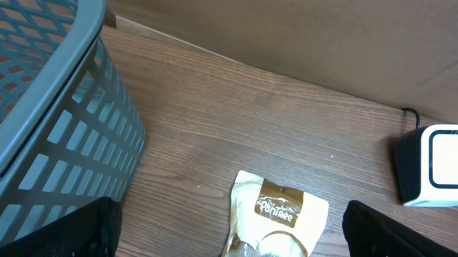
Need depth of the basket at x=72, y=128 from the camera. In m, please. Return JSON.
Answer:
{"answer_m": 0.185}
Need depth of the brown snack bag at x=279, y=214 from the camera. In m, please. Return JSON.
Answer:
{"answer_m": 0.356}
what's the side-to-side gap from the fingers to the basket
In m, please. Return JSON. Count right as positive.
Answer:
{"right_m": -0.126}
